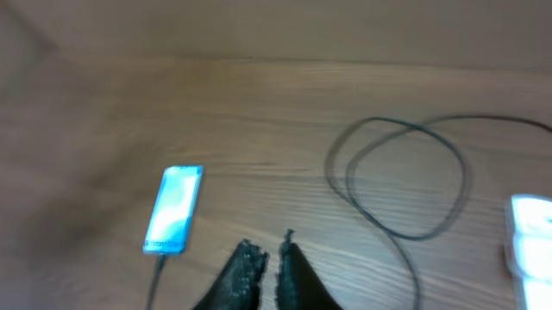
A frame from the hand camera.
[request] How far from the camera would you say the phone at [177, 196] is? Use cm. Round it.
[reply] 51 centimeters
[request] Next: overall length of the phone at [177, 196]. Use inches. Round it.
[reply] 6 inches
